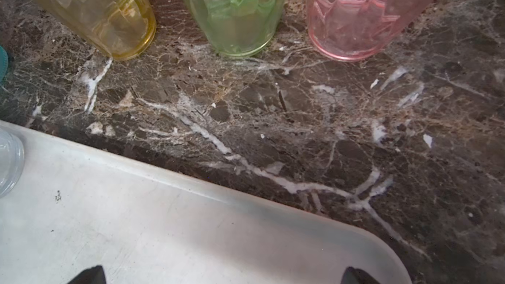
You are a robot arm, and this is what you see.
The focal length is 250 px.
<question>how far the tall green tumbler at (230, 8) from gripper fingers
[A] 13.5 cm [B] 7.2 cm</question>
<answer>A</answer>
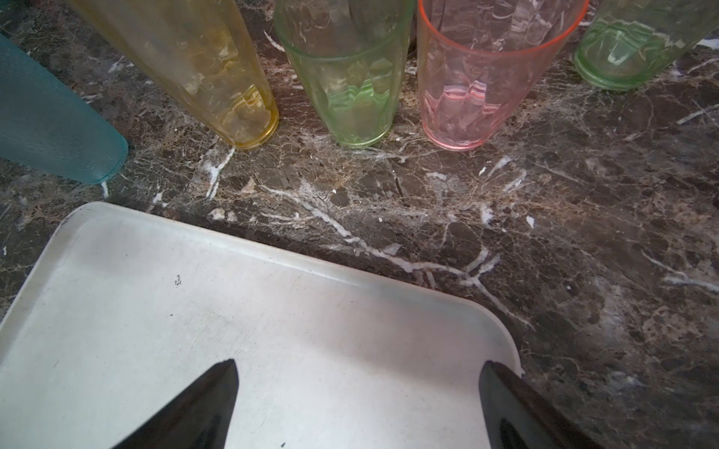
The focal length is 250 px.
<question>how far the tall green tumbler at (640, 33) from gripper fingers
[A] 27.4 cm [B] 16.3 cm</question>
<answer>A</answer>
